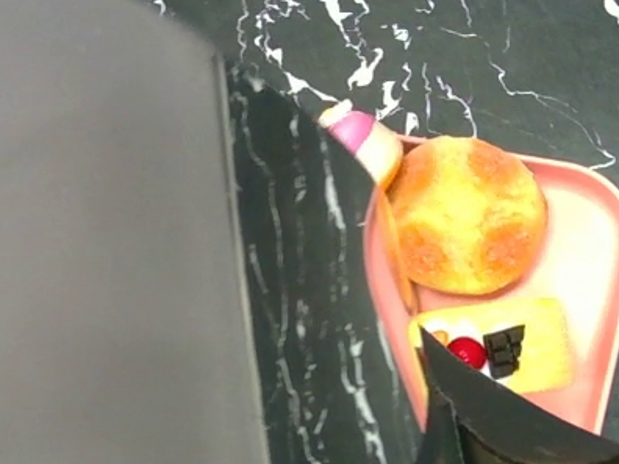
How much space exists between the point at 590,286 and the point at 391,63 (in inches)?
5.39

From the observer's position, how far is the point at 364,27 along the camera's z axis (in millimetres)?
334

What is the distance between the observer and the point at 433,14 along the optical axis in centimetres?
32.4

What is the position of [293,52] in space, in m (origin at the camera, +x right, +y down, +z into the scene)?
(-0.009, -0.091, 0.344)

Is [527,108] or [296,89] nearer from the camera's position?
[527,108]

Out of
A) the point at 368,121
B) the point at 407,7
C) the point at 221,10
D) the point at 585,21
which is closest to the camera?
the point at 368,121

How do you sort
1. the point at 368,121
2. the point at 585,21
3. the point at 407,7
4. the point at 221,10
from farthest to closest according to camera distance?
1. the point at 221,10
2. the point at 407,7
3. the point at 585,21
4. the point at 368,121

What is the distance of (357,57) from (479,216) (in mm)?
113

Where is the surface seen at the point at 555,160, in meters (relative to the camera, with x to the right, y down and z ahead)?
(0.107, -0.031, 0.297)

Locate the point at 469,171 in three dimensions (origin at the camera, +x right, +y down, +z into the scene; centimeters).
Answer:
(6.4, -2.4, 27.1)

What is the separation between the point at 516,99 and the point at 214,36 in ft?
0.521

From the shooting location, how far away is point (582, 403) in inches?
10.82

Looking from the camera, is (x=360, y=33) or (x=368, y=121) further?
(x=360, y=33)

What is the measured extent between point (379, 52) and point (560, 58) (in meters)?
0.083

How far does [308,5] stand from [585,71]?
0.138 meters

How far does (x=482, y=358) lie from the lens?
23.7cm

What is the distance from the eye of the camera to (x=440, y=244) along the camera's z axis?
26.9cm

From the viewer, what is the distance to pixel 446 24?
1.056 ft

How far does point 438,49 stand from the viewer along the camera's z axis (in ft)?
1.055

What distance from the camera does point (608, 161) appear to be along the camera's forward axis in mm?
291

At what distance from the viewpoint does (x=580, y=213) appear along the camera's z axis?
0.286 metres

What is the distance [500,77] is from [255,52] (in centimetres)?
12.4
